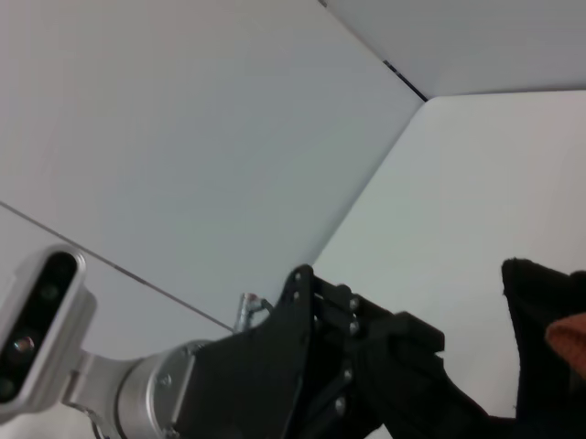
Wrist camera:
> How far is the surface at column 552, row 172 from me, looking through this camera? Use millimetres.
about 488 millimetres
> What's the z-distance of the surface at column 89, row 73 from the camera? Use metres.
about 0.582 metres
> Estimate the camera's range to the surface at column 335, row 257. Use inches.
about 27.6 inches
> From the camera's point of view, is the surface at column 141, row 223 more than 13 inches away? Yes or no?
yes
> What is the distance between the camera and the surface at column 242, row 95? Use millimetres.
about 656 millimetres
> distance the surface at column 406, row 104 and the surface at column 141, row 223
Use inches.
about 15.0 inches
